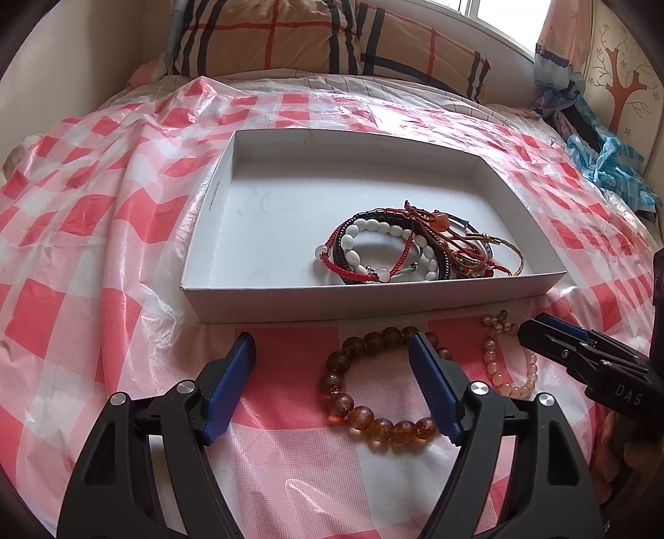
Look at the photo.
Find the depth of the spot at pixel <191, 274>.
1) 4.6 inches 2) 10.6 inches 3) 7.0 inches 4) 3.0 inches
1
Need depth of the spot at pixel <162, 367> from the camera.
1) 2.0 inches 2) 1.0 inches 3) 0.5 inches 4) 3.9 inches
4
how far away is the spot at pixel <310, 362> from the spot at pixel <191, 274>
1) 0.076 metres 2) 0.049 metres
1
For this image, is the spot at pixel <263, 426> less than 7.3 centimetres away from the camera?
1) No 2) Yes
1
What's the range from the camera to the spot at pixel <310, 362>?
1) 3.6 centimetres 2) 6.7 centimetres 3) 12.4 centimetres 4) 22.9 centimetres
3
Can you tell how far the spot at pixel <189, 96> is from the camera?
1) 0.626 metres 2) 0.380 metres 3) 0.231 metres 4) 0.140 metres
2
